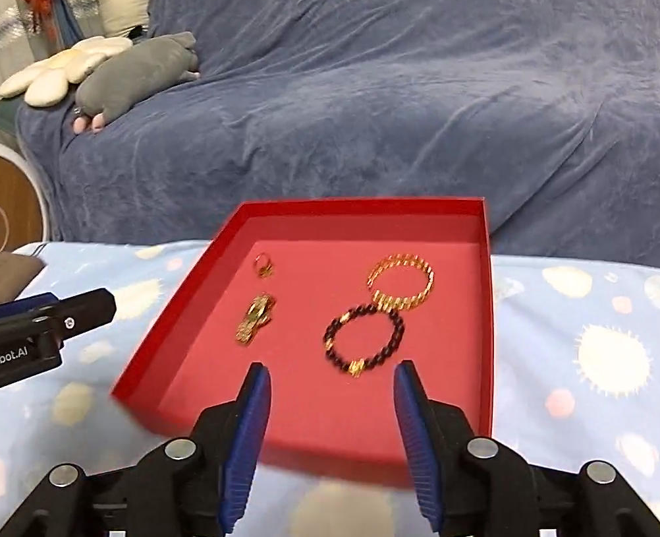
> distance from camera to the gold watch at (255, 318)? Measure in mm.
roughly 330 millimetres
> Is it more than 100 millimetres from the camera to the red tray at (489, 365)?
yes
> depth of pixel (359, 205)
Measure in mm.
roughly 371 millimetres
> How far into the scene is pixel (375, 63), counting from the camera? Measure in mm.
roughly 913 millimetres
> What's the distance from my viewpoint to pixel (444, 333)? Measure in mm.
roughly 293 millimetres
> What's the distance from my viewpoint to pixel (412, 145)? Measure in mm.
roughly 712 millimetres
